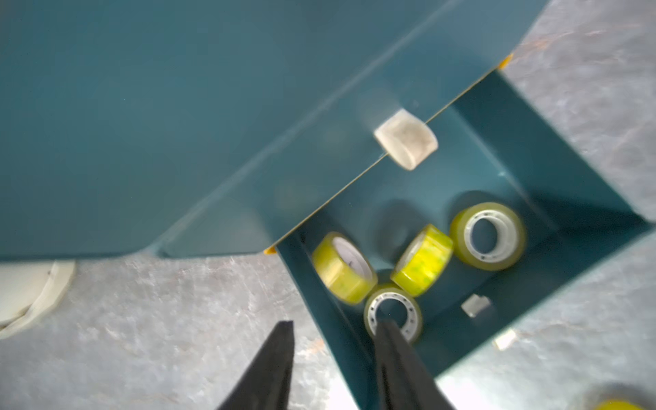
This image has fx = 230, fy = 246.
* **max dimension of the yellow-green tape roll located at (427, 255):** 0.046 m
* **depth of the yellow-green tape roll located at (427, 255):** 0.151 m
